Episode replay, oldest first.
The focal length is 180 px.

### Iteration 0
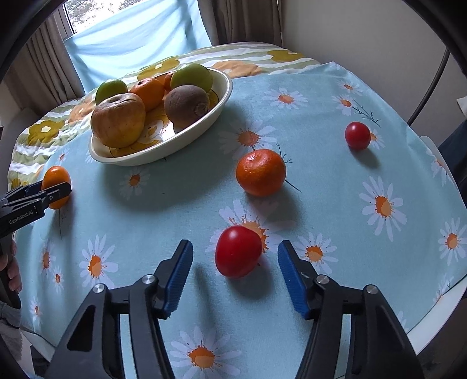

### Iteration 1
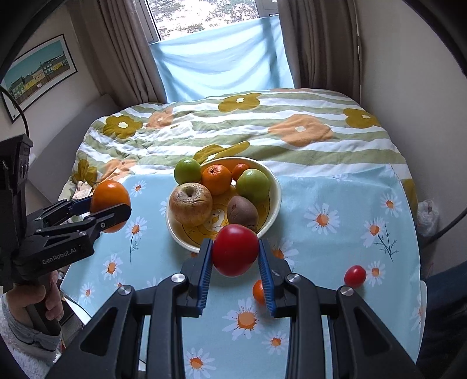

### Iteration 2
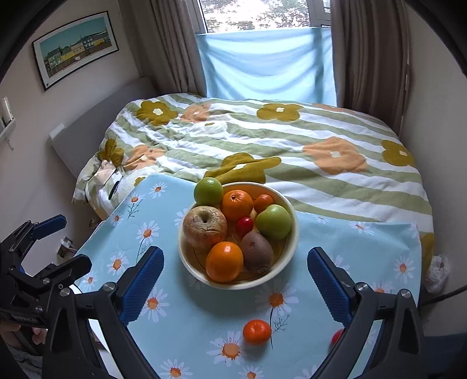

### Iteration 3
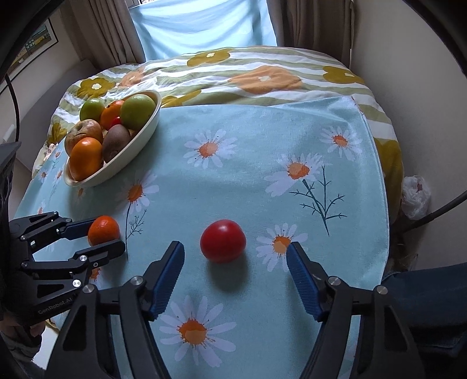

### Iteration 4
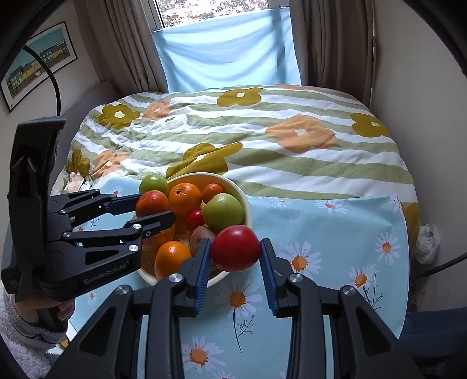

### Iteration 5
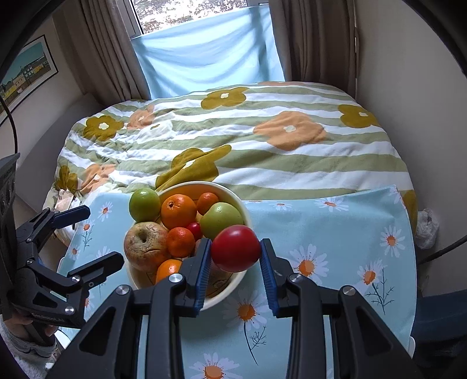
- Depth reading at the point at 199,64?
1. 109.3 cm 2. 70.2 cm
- 1.
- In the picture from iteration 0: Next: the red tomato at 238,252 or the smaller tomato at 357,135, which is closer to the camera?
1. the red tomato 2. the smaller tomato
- 1.
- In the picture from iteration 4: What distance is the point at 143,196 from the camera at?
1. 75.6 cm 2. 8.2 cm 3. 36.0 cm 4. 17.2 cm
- 4.
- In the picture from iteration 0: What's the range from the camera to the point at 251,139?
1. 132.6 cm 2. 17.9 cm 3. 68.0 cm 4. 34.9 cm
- 2.
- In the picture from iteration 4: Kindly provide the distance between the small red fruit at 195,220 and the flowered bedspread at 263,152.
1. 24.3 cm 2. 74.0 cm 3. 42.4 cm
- 3.
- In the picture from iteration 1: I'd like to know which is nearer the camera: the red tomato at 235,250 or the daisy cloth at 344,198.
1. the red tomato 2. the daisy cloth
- 1.
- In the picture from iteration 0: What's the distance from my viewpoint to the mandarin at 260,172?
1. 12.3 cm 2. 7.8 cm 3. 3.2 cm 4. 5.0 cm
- 1.
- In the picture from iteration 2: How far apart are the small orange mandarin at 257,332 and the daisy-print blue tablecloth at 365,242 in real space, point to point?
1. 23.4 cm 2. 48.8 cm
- 1.
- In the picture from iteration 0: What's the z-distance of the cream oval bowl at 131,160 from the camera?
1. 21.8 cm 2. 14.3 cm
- 2.
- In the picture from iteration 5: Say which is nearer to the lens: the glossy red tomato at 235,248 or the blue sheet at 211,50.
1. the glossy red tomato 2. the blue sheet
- 1.
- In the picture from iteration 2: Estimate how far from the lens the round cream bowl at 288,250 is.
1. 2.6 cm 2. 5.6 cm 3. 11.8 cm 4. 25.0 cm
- 4.
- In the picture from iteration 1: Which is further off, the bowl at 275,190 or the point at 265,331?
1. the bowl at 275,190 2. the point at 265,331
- 1.
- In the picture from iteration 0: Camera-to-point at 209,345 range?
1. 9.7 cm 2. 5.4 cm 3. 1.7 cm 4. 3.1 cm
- 1.
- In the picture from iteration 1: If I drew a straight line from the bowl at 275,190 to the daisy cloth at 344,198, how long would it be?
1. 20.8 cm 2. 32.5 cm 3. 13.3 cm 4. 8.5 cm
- 3.
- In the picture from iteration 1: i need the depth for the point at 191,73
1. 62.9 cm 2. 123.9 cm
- 2.
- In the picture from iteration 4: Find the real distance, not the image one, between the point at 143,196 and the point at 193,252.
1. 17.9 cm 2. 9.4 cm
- 2.
